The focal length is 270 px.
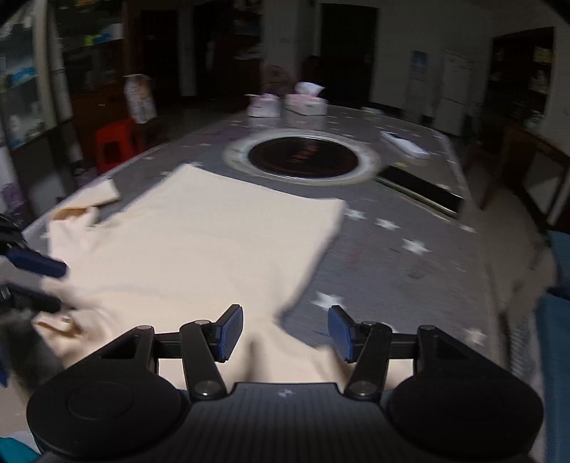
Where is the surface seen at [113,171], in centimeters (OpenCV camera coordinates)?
(-37.0, -16.4, 46.9)

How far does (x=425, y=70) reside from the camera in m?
3.260

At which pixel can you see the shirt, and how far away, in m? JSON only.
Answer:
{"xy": [200, 242], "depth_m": 0.289}

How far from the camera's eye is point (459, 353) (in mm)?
66

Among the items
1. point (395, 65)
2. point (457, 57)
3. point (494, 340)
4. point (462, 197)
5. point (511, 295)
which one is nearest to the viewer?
point (494, 340)

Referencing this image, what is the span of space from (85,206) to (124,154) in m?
1.699

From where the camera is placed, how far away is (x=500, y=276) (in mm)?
1168

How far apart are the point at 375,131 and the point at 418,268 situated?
56.9 centimetres

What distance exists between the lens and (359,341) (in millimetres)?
99

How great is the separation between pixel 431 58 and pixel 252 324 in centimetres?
498.5

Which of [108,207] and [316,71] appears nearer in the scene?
[108,207]

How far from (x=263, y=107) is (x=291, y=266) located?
0.652 meters

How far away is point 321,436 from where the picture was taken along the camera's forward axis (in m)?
0.038

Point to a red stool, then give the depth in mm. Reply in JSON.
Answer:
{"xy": [114, 146], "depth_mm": 1600}

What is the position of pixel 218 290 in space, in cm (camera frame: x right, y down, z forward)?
(-6.2, 4.0, 23.8)

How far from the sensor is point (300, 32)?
3.160m

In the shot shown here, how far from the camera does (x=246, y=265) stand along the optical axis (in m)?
0.263

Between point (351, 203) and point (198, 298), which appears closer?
point (198, 298)

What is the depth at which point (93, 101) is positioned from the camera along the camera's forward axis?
1492 mm
